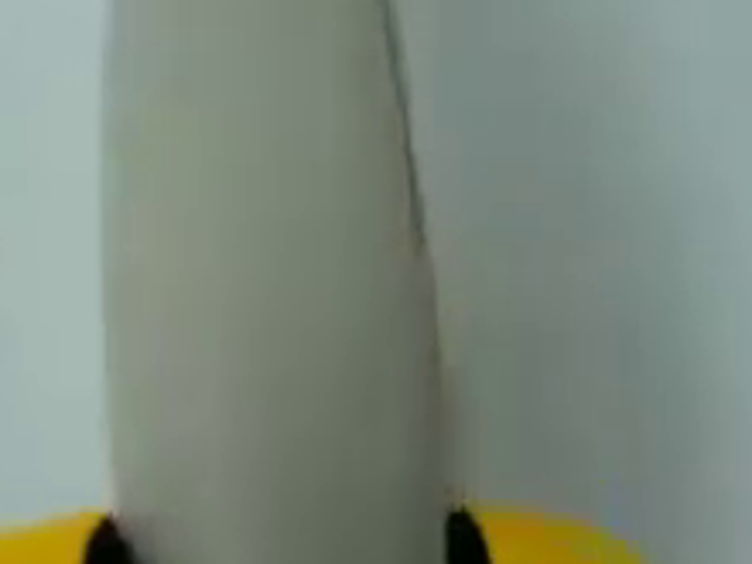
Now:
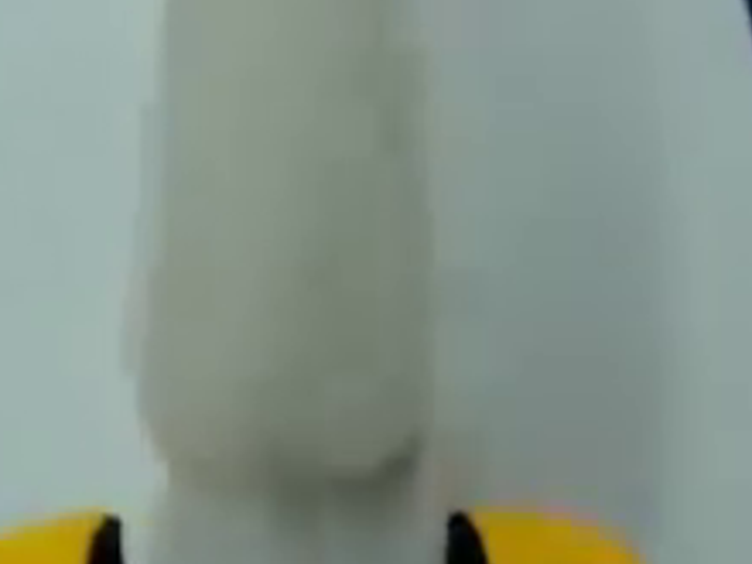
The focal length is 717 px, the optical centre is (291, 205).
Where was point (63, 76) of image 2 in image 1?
[38, 206]
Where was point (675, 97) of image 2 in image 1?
[731, 87]
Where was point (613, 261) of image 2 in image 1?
[697, 301]
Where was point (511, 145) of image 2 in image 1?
[565, 190]
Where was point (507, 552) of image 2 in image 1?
on the gripper
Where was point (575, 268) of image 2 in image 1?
[658, 319]
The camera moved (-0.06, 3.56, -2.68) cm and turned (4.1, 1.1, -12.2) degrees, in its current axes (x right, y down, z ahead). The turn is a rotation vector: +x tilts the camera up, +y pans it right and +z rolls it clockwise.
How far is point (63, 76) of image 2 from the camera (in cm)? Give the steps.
Match in image 1: (38, 206)
Lens distortion: too large to triangulate
Depth by eye ~ 19.6 cm
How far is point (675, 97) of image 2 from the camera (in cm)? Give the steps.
Match in image 1: (731, 87)
Lens distortion: too large to triangulate
Depth by eye ~ 18.1 cm
